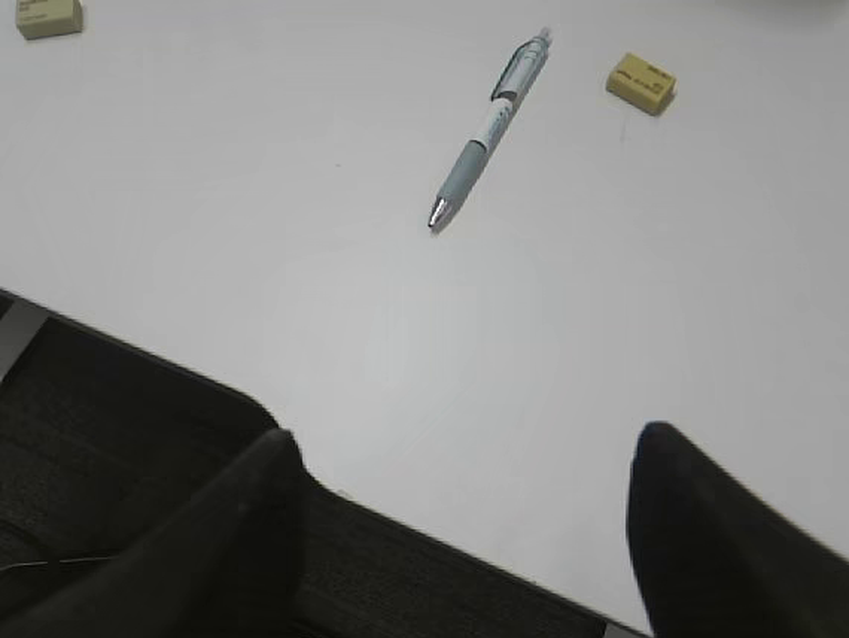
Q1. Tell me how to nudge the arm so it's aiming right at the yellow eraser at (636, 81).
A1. Right by 3.7 inches, then up by 1.2 inches.

